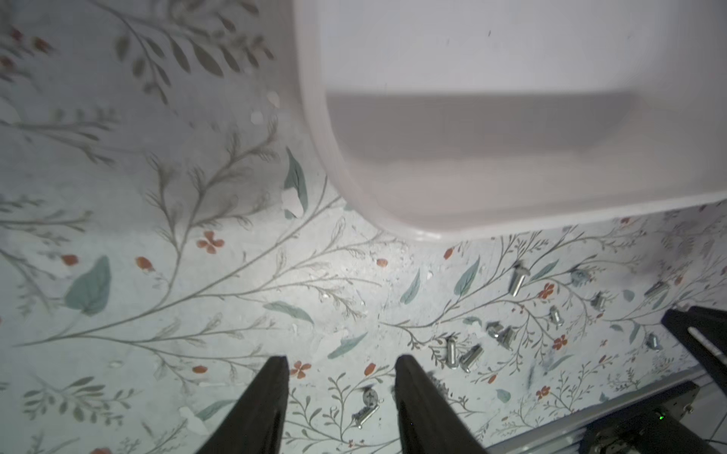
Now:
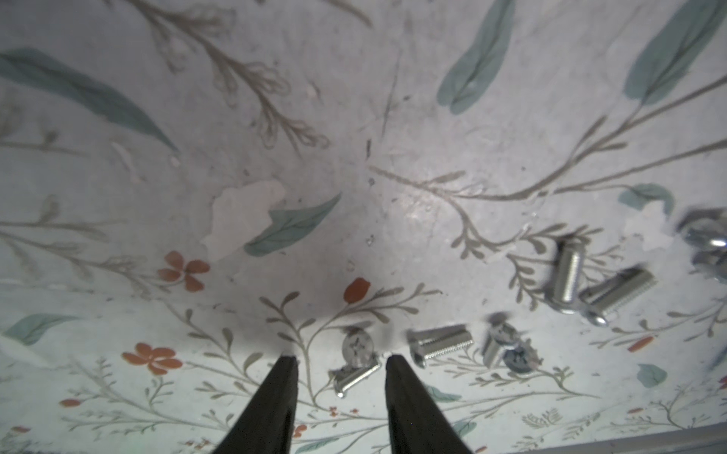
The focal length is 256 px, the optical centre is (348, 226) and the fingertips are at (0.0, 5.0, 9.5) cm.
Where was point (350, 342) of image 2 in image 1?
[366, 395]
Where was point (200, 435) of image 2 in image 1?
out of view
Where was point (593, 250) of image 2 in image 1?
[459, 340]
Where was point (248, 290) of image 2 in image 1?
[324, 374]
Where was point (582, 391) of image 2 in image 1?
[475, 409]
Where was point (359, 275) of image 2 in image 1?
[371, 361]
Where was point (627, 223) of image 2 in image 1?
[468, 330]
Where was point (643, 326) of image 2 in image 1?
[489, 370]
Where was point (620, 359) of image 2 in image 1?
[486, 388]
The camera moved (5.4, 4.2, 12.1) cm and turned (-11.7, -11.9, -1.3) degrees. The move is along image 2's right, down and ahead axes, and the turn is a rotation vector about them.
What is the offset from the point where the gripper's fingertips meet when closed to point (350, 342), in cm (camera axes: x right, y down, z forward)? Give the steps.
Same point in image 1: (366, 395)
Lens distortion: small
Corrected for the turn = (366, 395) rotated by (11.7, 11.9, 1.3) degrees = (413, 333)
Parallax in x = 413 - 350 = 63 px
Pixels from centre = 413 - 348 = 65 px
Depth = (focal length × move right - pixels from centre × move ahead) / parallax = (256 × 5.4 - 65 × 12.1) / 63 = (1382.4 - 786.5) / 63 = 595.9 / 63 = 9.5 cm
Right of the camera ≈ 0.1 cm
Down from the camera ≈ 4.0 cm
Offset = (right, down, depth) - fingertips = (0.1, 4.0, 9.5) - (0.0, 5.0, 9.5) = (0.1, -1.0, 0.0) cm
Between the fingers? yes
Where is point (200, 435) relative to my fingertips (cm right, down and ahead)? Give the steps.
Same point in image 1: out of view, so can't triangulate
Depth by eye ≈ 13.0 cm
Right of the camera ≈ -7.5 cm
Down from the camera ≈ 10.0 cm
Offset = (right, down, depth) - fingertips = (-7.5, 10.0, 13.0) - (0.0, 5.0, 9.5) = (-7.5, 5.0, 3.5) cm
Between the fingers? no
